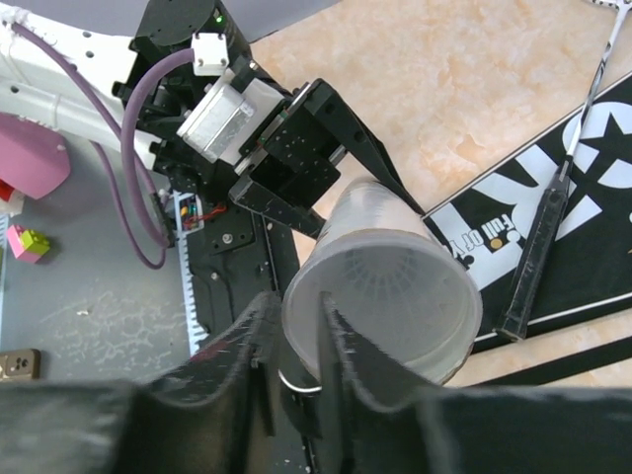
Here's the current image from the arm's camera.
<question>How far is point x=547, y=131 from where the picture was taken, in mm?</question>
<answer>Point x=547, y=131 sits about 494 mm away.</answer>
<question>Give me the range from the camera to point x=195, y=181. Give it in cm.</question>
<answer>The camera is 51.0 cm from point x=195, y=181.</answer>
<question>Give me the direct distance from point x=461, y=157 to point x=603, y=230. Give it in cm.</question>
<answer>Around 17.1 cm, point to point.</answer>
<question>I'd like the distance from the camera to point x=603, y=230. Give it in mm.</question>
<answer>About 441 mm.</answer>
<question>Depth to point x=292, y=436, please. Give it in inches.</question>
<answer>Maybe 18.9 in.</answer>
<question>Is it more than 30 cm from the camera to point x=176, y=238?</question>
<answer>Yes.</answer>
